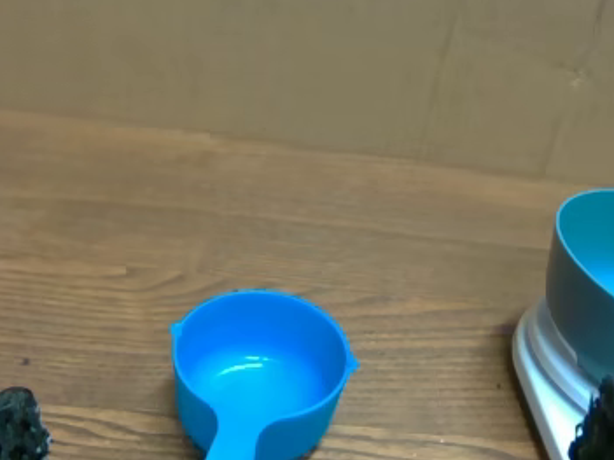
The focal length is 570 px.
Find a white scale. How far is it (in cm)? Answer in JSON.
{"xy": [557, 385], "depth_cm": 31.7}
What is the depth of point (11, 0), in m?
0.546
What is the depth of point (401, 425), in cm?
31.1
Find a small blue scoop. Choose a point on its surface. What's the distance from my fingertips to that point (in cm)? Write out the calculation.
Where the fingertips would meet: pixel (318, 421), depth ~ 9.5 cm
Small blue scoop: pixel (265, 364), depth ~ 31.8 cm
Forward = object depth - fingertip depth = 31.8 - 9.5 = 22.3 cm
Right of the fingertips ~ -3.2 cm
Down from the fingertips ~ 4.7 cm
Total distance = sqrt(forward**2 + right**2 + down**2) = sqrt(22.3**2 + (-3.2)**2 + 4.7**2) = 23.0 cm
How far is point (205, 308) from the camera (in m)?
0.297
